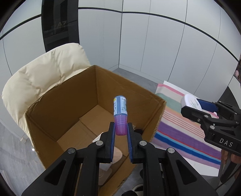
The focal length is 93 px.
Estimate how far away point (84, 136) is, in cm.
34.4
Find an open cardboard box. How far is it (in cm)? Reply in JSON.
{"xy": [49, 120], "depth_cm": 24.2}
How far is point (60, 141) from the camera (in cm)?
31.2
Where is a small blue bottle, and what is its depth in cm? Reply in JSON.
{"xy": [120, 108], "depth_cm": 12.8}
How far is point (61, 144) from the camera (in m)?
0.30
